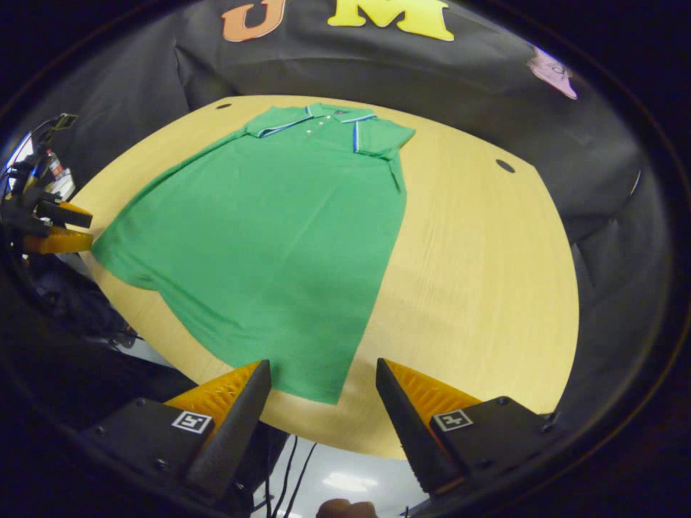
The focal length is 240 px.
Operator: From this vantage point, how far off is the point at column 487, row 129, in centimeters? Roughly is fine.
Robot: 46 cm
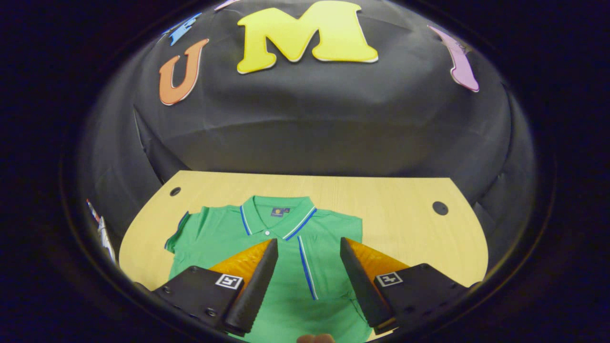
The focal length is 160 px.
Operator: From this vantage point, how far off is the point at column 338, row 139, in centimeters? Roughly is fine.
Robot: 37 cm
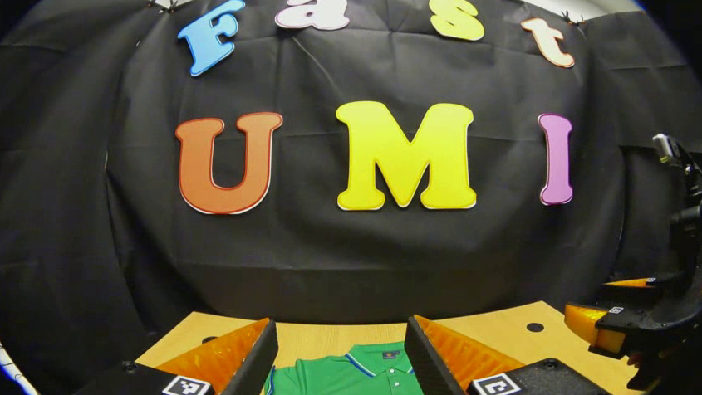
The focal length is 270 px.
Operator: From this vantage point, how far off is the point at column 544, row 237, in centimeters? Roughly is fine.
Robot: 60 cm
